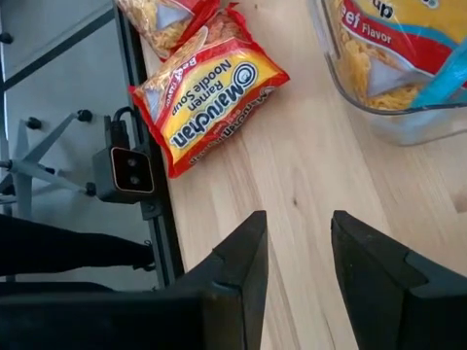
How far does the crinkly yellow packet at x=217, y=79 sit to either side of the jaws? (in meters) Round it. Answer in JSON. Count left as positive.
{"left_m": 0.06}
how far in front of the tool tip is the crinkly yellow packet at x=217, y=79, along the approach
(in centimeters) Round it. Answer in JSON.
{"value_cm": 19}
